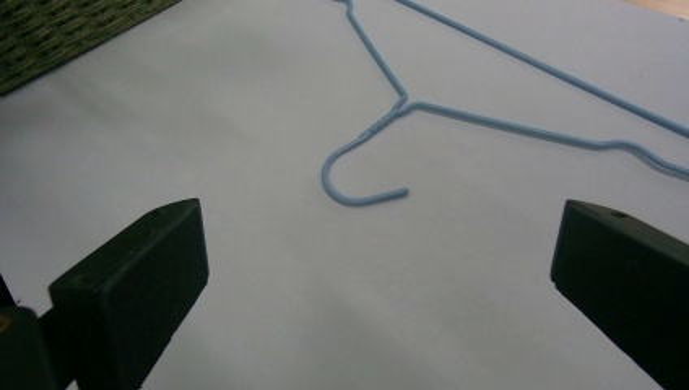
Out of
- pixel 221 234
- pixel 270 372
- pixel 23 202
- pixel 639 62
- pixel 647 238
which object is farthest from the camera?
pixel 639 62

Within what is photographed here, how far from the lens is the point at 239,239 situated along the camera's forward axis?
22.6 centimetres

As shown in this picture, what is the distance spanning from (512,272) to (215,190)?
0.647ft

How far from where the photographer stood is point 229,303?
8.07 inches

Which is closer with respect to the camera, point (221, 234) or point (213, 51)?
point (221, 234)

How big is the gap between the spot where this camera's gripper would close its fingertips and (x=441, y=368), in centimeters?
11.3

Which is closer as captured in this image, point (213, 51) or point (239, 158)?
point (239, 158)

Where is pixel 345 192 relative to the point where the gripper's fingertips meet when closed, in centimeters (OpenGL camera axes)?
(-0.8, 0.8, -12.5)

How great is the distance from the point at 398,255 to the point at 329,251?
42 millimetres

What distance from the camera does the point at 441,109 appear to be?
266mm

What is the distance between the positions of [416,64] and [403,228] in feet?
0.50

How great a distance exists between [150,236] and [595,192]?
0.25m

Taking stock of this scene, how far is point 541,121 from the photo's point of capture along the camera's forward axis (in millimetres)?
255

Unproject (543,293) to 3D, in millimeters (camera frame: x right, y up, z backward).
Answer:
(110, -54, -193)

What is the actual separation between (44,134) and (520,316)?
373mm

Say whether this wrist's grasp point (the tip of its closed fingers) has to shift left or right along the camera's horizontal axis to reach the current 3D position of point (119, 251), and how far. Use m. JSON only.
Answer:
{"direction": "left", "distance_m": 0.051}

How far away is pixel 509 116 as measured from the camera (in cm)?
26.0

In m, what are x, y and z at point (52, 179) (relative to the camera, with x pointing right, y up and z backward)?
(-0.218, 0.011, -0.263)

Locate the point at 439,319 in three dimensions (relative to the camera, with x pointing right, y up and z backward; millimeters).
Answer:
(52, -68, -191)

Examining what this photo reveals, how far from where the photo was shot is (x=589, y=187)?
0.22 metres

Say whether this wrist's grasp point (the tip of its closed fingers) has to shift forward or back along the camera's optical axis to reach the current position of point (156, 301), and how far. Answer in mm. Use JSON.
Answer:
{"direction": "back", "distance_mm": 43}

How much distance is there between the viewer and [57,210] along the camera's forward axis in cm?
24.8

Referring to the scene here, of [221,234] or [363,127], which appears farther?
[363,127]

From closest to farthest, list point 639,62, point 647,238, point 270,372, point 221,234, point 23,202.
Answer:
point 647,238
point 270,372
point 221,234
point 23,202
point 639,62

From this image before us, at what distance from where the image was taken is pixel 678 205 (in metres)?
0.21

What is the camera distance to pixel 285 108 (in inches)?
11.11

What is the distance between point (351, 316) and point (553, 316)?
0.11 m
